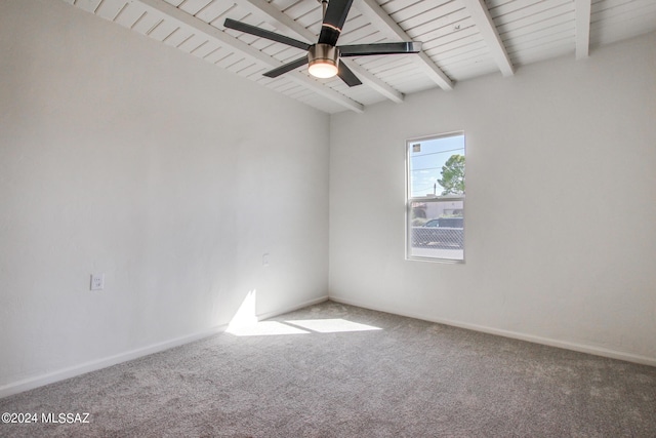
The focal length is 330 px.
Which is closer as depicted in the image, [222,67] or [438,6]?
[438,6]

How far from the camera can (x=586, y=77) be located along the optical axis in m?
2.98

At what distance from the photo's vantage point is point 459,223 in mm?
3732

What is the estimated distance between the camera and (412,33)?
9.00ft

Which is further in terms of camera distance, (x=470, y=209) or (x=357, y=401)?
(x=470, y=209)

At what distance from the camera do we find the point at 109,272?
2.66m

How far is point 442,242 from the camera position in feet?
12.7

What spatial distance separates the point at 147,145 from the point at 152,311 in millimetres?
1450

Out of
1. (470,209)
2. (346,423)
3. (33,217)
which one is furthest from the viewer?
(470,209)

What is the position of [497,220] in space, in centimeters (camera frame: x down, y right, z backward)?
(1, 175, -344)

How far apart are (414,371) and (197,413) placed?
158 centimetres

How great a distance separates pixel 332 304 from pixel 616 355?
297 cm

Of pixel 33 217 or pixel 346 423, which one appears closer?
pixel 346 423

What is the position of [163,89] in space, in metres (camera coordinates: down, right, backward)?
(-1.17, -1.49, -3.01)

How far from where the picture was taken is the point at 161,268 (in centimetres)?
298

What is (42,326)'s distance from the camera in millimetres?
2348

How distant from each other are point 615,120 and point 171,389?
4118 millimetres

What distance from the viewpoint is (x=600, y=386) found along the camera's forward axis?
7.75 ft

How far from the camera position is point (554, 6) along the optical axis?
239 centimetres

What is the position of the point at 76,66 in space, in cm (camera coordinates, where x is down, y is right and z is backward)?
(-115, -189, -251)

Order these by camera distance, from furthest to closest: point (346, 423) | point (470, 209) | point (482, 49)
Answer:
point (470, 209) > point (482, 49) > point (346, 423)

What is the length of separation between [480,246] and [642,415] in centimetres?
180

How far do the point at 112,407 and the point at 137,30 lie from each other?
285 centimetres
